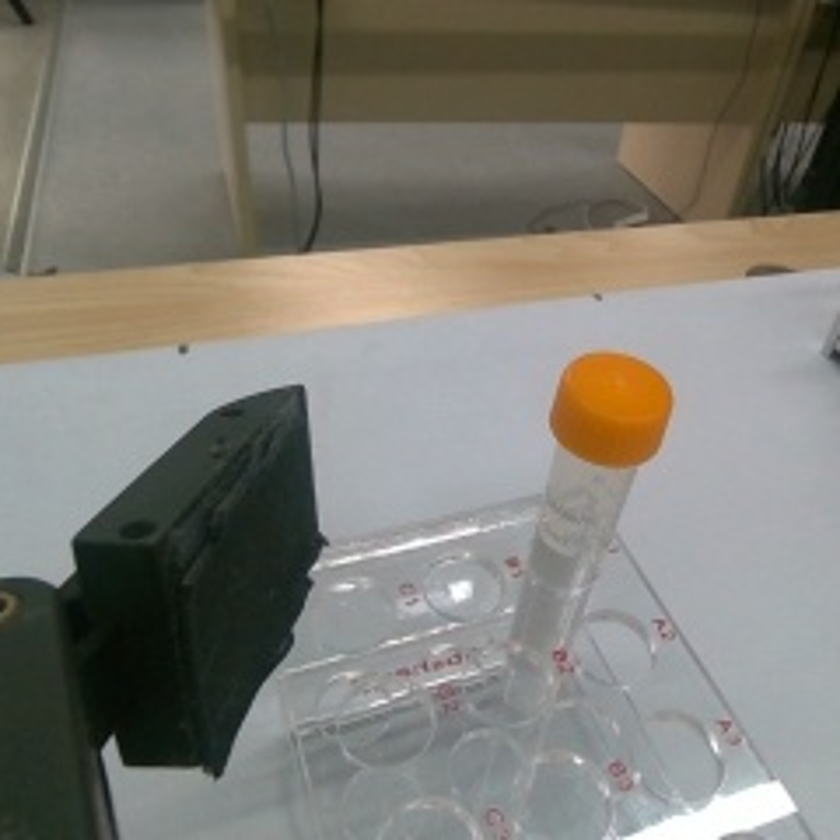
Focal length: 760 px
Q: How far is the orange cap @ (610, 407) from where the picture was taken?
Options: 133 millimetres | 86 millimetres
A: 133 millimetres
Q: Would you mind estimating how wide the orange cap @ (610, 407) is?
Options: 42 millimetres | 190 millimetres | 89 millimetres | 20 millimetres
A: 20 millimetres
